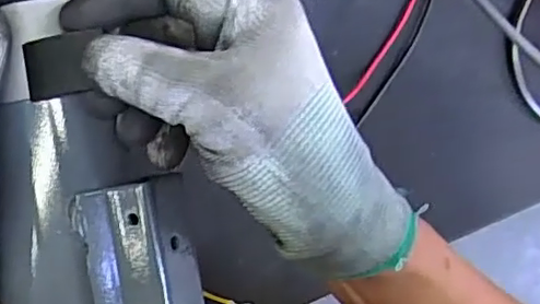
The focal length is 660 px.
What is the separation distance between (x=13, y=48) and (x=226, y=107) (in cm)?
10.1

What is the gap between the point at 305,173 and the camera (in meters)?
0.25

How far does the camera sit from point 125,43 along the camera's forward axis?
0.26 m

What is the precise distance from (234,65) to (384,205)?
8.2 cm

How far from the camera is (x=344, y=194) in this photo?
25.7 cm

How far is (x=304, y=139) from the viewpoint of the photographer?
248mm

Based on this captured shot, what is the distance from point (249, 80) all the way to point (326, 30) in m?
0.19

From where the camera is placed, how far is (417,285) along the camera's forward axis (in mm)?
283

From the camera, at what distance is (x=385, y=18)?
17.23 inches

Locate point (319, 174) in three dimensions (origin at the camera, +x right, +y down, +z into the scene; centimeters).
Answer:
(1.7, 0.8, 25.1)

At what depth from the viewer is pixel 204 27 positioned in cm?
25.9

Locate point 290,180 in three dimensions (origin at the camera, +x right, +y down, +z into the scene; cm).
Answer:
(0.6, 1.1, 24.9)

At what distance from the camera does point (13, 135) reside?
27.4 cm

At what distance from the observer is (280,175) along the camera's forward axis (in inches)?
9.76

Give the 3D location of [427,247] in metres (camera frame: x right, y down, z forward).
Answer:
(0.062, 0.040, 0.288)

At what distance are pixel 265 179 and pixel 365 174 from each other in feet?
0.14

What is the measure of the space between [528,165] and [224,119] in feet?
1.01

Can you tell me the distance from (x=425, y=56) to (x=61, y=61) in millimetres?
250
